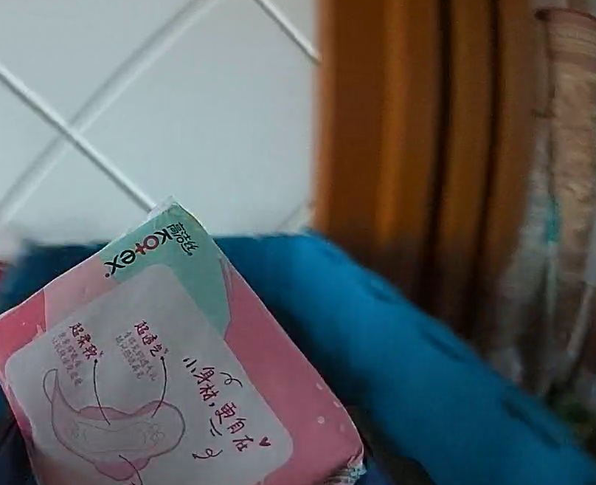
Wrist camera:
Compute the depth of the spot at (437,462) in camera coordinates. (Unit: inches) Answer: 13.7 inches, roughly.
distance from the spot at (189,131) to the spot at (282,466), in inches? Answer: Close to 28.9 inches.
Say whether the spot at (376,158) sits closer to the lens than the spot at (75,39) does. Answer: Nope
Depth order question: does the spot at (191,32) come after the spot at (247,334) going away from the camera? Answer: Yep
